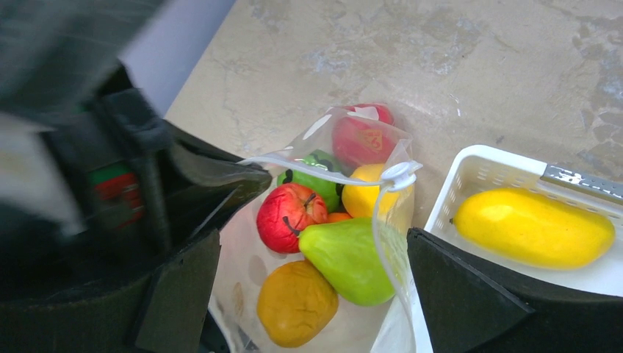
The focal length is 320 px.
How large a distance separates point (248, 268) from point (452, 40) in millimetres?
391

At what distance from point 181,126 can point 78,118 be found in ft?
1.646

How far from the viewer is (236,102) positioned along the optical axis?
50.2 centimetres

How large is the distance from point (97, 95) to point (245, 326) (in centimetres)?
39.9

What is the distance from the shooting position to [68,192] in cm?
7.1

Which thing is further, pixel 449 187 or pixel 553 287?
pixel 449 187

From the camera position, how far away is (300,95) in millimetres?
455

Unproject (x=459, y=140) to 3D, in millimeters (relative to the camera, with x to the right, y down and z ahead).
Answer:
(159, -45, 356)

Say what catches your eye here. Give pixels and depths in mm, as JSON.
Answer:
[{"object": "fruits", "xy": [290, 213], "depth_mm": 284}]

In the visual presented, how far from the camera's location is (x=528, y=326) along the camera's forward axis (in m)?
0.064

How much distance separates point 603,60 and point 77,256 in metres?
0.442

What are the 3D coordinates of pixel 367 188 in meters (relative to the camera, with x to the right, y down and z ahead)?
(0.047, 0.007, 0.302)

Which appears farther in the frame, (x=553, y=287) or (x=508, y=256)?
(x=508, y=256)

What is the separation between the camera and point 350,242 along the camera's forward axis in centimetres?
25.2

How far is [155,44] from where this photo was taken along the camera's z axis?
51.7 centimetres

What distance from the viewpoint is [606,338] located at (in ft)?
0.166

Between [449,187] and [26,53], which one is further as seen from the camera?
[449,187]

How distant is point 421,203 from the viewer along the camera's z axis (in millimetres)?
361
